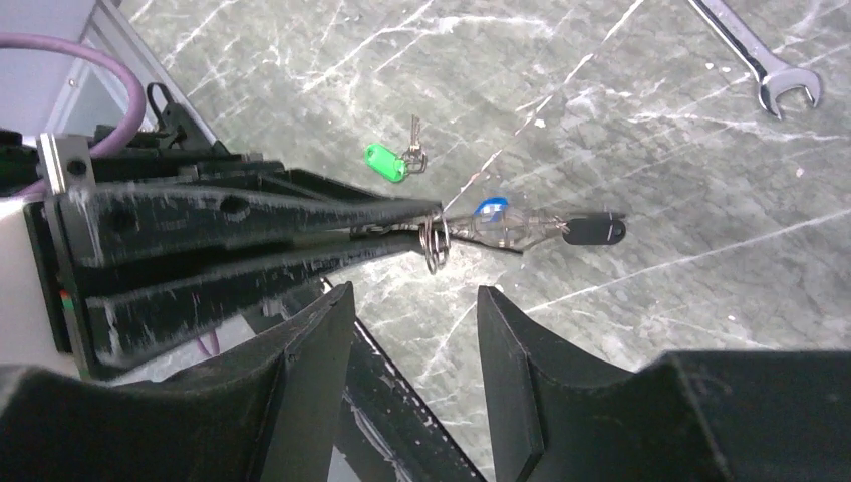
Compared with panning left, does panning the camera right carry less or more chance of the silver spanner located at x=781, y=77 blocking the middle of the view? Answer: More
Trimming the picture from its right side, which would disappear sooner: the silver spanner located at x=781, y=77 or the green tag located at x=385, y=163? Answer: The silver spanner
